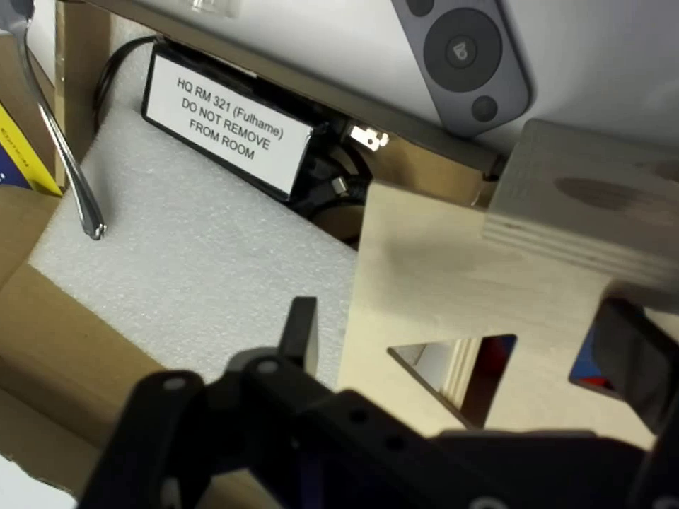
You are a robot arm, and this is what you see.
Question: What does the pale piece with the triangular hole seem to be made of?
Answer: Wood, probably plywood.

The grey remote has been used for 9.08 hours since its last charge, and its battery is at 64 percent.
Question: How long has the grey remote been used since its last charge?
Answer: It has been used for 9.08 hours since its last charge.

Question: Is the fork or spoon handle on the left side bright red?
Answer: No, the handle is a shiny silver color.

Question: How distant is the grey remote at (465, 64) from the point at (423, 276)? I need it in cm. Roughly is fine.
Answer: About 14 centimeters, straight-line.

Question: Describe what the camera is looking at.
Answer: The camera looks down into a cluttered cardboard box, with black gripper fingers along the bottom of the view. Inside are a sheet of white foam, a metal utensil, a labeled black adapter with cables, and a pale wooden piece with cut-out shapes. A grey remote rests on a light surface near the top.

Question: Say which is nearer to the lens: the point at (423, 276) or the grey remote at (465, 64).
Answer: Should be the point at (423, 276).

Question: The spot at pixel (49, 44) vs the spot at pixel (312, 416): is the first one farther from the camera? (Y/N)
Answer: Y

